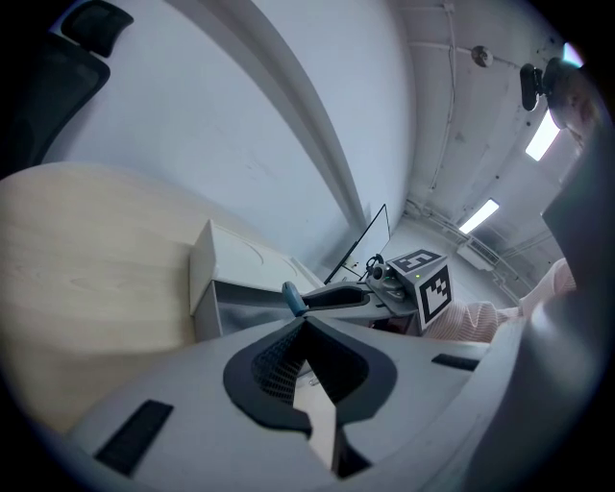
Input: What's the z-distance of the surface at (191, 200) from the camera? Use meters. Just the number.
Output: 0.475
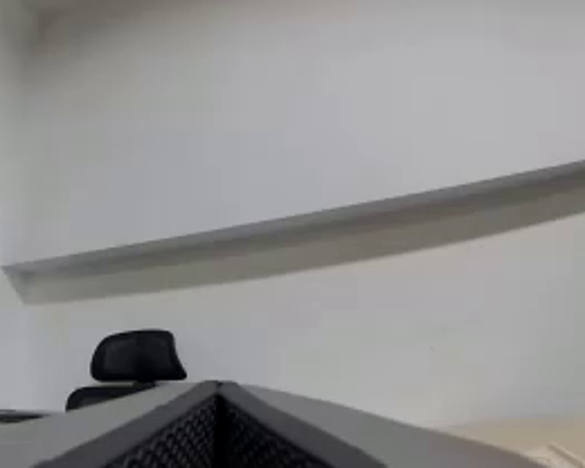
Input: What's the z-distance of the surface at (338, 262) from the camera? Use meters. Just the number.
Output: 1.166
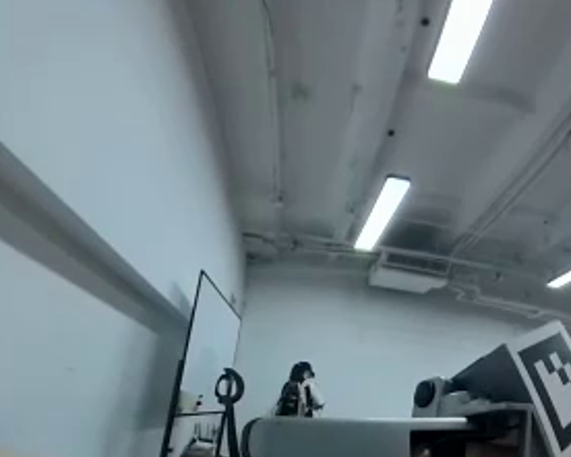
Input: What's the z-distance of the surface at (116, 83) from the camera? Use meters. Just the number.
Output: 1.073
